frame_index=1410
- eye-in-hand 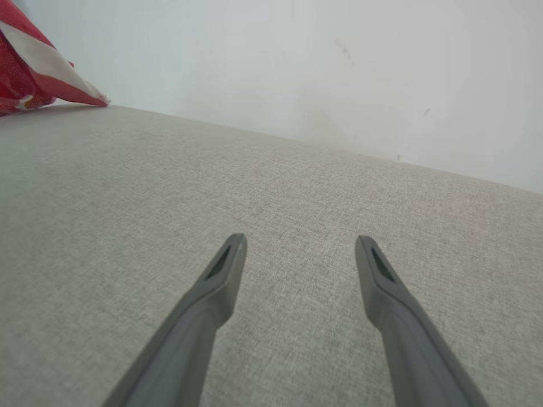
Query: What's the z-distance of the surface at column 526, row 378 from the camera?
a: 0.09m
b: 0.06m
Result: a: 0.09m
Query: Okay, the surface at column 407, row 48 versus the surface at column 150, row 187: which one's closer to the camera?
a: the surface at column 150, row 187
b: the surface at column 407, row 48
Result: a: the surface at column 150, row 187
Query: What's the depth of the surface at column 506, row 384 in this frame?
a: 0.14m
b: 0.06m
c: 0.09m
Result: c: 0.09m
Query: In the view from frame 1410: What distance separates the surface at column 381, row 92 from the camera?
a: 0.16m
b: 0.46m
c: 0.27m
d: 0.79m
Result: b: 0.46m
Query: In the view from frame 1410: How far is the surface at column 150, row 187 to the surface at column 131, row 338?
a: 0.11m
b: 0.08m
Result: a: 0.11m
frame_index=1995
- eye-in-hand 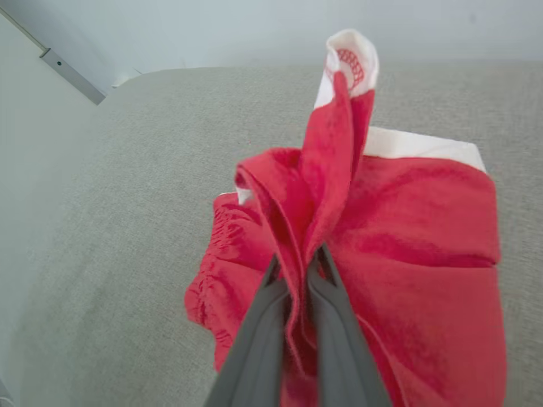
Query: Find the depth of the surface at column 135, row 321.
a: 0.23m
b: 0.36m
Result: a: 0.23m
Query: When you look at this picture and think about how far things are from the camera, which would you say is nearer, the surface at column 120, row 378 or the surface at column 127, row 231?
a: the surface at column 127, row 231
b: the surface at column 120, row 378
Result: b: the surface at column 120, row 378
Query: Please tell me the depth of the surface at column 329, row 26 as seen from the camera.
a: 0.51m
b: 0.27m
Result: a: 0.51m
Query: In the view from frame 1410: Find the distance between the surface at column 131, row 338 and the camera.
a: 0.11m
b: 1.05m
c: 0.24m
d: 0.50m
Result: a: 0.11m
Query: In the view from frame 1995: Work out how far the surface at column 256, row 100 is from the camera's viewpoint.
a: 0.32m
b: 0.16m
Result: a: 0.32m
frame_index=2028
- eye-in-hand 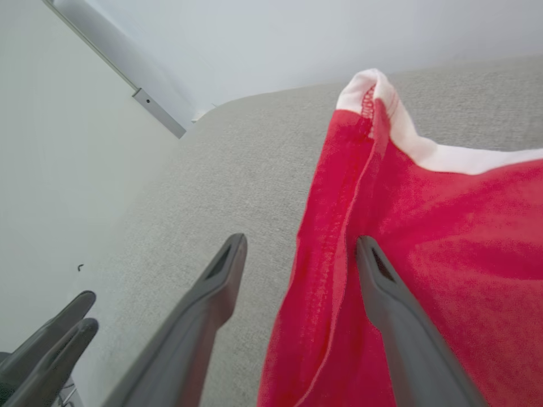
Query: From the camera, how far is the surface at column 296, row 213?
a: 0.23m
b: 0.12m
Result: a: 0.23m
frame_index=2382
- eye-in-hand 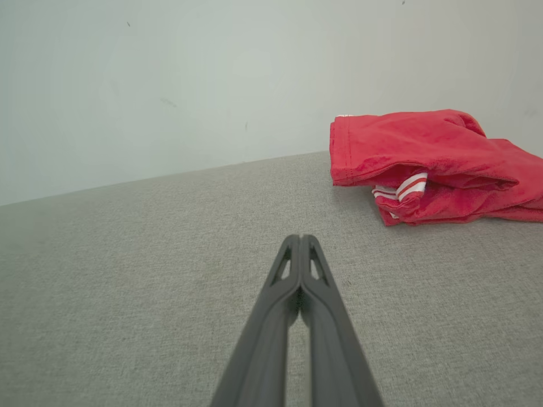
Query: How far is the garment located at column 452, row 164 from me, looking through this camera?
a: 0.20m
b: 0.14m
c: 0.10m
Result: a: 0.20m
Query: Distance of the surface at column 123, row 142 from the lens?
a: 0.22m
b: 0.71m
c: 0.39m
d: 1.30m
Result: b: 0.71m
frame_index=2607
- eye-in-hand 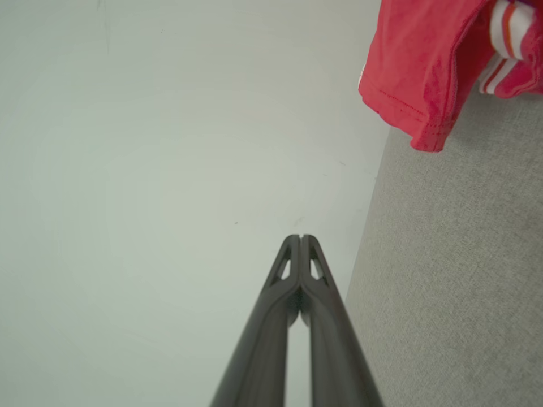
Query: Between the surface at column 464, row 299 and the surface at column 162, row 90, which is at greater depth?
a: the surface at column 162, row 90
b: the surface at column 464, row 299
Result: a: the surface at column 162, row 90
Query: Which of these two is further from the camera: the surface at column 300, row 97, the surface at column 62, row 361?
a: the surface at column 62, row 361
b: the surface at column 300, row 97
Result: a: the surface at column 62, row 361
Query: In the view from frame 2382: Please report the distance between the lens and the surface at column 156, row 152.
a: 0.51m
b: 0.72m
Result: b: 0.72m
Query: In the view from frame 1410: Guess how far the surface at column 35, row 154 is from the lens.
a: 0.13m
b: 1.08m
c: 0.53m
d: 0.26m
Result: d: 0.26m
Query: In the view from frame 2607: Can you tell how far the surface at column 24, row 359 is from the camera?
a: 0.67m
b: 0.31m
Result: a: 0.67m
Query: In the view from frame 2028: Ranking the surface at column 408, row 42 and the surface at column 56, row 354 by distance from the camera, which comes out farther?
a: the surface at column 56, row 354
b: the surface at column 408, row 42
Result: b: the surface at column 408, row 42
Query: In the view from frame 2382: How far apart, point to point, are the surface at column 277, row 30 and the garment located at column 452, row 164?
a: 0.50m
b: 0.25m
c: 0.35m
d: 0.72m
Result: a: 0.50m
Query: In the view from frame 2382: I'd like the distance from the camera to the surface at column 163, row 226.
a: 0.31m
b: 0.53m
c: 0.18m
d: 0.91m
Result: a: 0.31m
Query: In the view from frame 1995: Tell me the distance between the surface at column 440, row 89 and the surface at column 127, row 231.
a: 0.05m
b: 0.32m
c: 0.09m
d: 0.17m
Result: b: 0.32m
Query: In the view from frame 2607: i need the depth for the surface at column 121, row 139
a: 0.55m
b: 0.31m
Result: a: 0.55m
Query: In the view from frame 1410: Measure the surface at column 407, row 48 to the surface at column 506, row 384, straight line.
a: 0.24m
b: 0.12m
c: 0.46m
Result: c: 0.46m
